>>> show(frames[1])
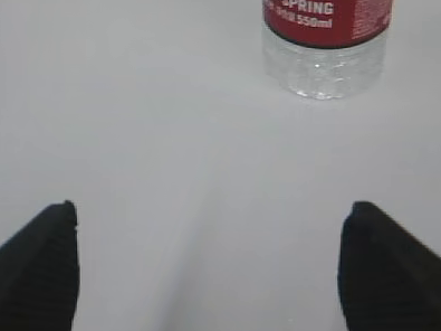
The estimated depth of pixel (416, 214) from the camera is 23.2 cm.
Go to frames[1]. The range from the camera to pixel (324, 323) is 20.5 cm.
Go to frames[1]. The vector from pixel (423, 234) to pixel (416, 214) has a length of 1.0 cm.
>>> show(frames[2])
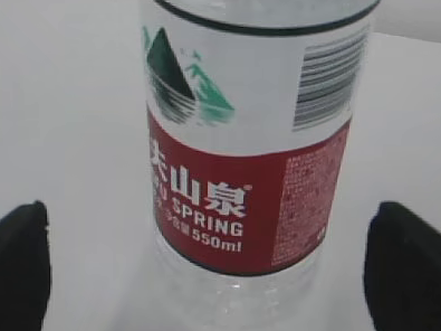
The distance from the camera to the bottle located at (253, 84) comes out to 12.8 cm.
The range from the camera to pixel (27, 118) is 28.3 cm.
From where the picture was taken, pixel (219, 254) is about 17.3 cm away.
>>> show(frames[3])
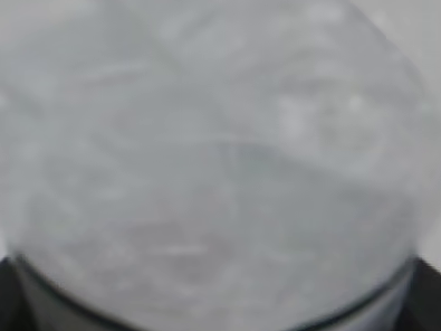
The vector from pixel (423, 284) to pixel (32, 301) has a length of 5.9 cm.
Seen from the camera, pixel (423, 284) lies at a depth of 8.8 cm.
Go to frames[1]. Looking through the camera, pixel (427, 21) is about 31.7 cm away.
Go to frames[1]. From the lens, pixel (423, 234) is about 22.6 cm away.
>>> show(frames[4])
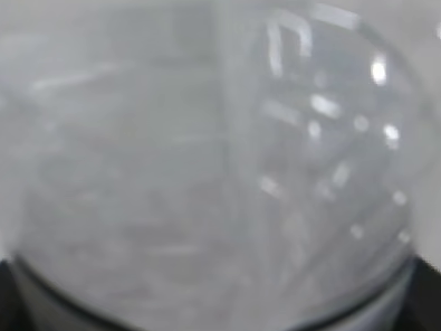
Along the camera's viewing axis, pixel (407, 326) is 7.9 cm out.
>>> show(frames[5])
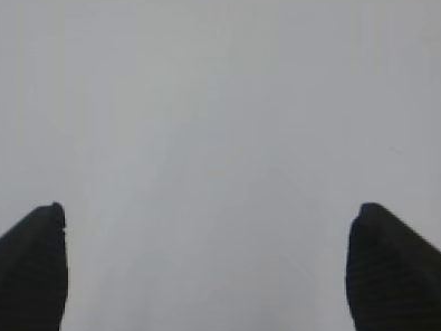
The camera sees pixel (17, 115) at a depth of 39.5 cm.
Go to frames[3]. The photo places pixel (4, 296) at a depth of 8.2 cm.
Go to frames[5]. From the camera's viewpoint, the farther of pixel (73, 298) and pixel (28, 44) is pixel (28, 44).
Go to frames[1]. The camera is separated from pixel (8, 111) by 28.8 cm.
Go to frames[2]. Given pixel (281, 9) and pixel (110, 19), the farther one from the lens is pixel (110, 19).
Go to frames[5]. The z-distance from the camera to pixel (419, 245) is 10.0 cm.
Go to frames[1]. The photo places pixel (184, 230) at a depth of 23.4 cm.
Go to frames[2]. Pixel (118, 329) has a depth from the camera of 20.3 cm.
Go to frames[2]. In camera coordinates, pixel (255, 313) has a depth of 19.7 cm.
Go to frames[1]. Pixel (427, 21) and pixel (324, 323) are 19.7 cm apart.
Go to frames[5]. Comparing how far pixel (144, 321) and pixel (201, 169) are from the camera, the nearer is pixel (144, 321).
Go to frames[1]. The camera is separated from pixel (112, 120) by 27.9 cm.
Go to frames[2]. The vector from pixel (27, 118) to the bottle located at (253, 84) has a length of 18.9 cm.
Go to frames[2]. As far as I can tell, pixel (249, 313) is 19.7 cm from the camera.
